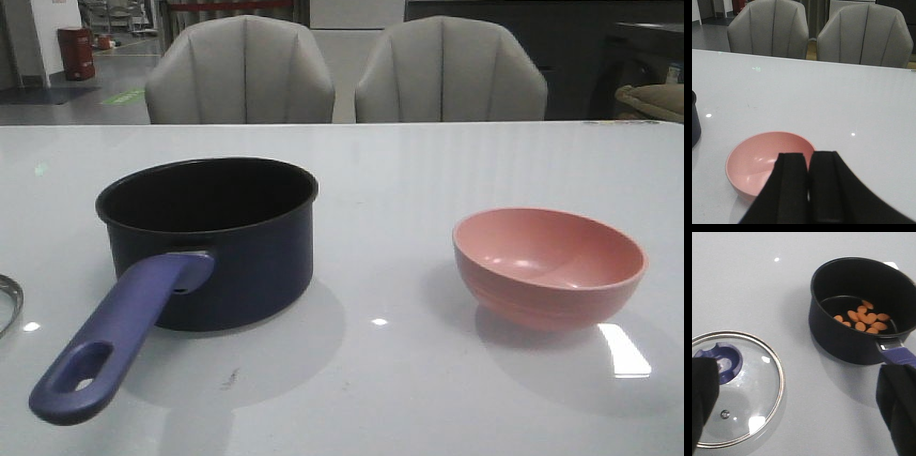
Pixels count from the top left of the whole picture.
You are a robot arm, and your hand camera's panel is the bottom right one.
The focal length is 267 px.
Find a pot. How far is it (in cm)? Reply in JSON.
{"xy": [843, 339], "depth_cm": 37.3}
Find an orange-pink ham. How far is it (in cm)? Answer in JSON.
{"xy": [864, 317], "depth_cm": 47.3}
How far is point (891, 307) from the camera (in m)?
0.463
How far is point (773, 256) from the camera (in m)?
0.584
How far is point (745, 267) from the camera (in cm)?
54.8
